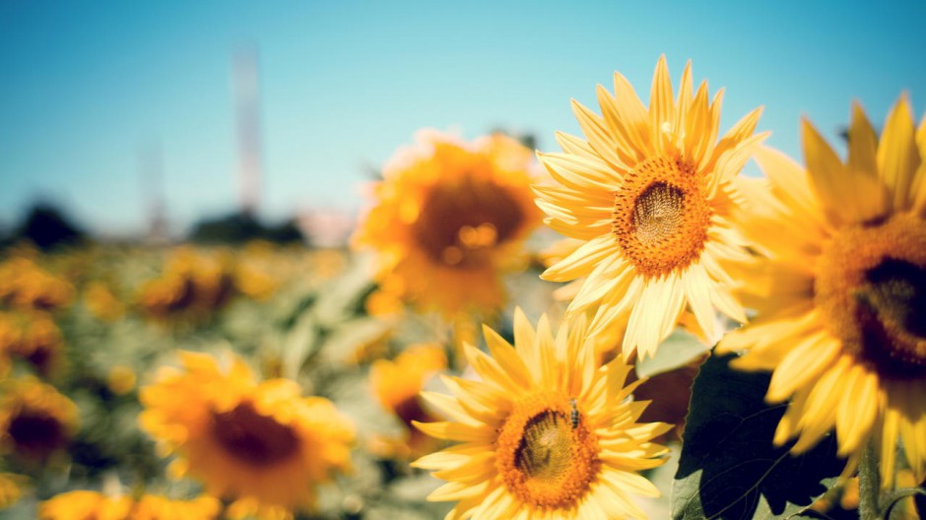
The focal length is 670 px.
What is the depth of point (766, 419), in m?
0.435
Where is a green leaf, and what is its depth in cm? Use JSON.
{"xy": [673, 354], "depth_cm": 50.2}
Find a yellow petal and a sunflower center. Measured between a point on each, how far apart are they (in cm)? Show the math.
Yellow petal: at (898, 154), depth ~ 35.3 cm
Sunflower center: at (661, 216), depth ~ 50.3 cm
Gap in the image plane ~ 8.3 cm
Depth gap = 50.3 - 35.3 = 15.0 cm
Straight-line distance = sqrt(gap in the image plane**2 + depth gap**2) = sqrt(8.3**2 + 15.0**2) = 17.1 cm
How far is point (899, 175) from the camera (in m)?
0.357
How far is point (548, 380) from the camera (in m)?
0.548
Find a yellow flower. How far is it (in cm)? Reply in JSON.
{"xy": [649, 208], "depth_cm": 50.9}
